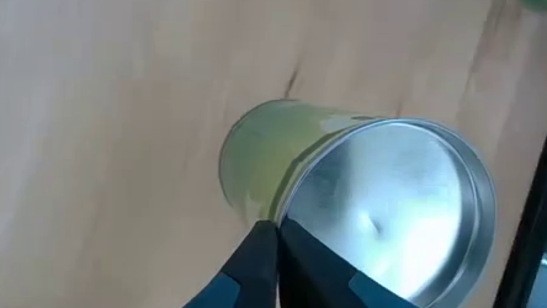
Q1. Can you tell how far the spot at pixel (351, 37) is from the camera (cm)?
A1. 30.2

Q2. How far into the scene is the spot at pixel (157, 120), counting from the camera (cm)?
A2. 25.8

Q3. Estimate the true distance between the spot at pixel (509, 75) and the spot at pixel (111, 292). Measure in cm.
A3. 35.2

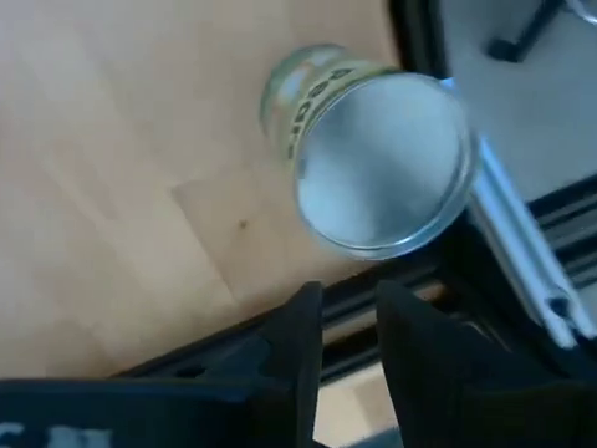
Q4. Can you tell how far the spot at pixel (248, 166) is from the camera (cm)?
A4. 22.8

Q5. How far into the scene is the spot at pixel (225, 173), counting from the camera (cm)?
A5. 22.8

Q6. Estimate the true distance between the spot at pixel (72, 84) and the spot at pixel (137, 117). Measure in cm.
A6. 3.1

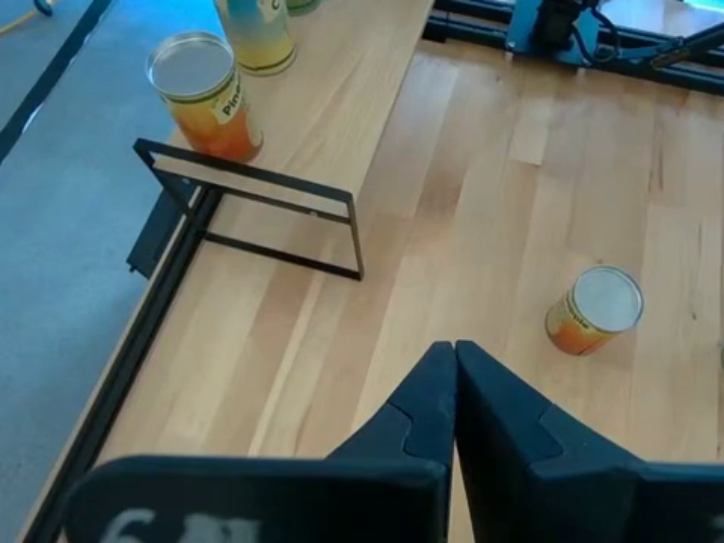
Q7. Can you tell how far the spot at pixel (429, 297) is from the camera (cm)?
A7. 56.4

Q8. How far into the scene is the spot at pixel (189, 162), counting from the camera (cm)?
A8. 44.1

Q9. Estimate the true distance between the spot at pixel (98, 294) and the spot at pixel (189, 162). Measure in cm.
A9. 126.3

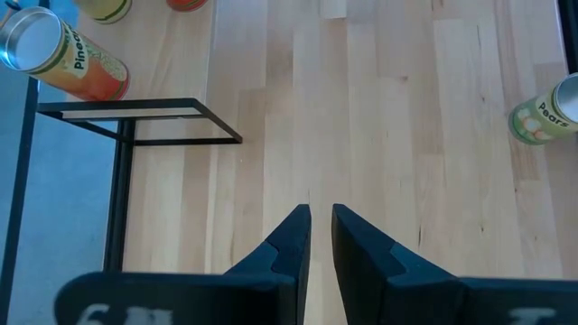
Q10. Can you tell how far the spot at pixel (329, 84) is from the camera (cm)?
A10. 49.1

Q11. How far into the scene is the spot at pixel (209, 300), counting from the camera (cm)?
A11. 3.5

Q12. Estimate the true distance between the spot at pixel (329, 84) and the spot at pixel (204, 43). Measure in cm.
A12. 21.3

